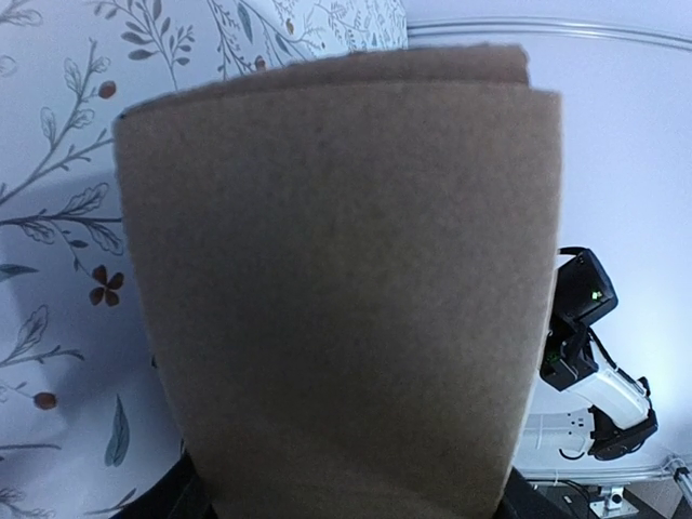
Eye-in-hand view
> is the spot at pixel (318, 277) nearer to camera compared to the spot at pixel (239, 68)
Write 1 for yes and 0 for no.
1
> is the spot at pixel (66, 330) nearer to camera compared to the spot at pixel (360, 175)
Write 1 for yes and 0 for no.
0
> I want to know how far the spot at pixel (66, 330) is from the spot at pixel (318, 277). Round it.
0.09 meters
